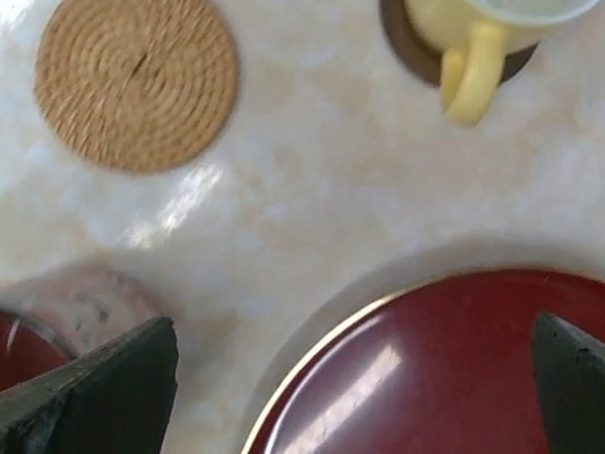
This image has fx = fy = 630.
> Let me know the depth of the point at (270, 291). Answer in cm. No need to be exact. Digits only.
34
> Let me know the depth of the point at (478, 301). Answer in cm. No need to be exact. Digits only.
33
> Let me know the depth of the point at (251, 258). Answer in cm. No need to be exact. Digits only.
34
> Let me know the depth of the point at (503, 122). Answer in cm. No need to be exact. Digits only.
33
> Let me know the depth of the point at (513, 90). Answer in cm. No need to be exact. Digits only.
33
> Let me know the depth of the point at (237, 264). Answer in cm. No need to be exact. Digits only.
34
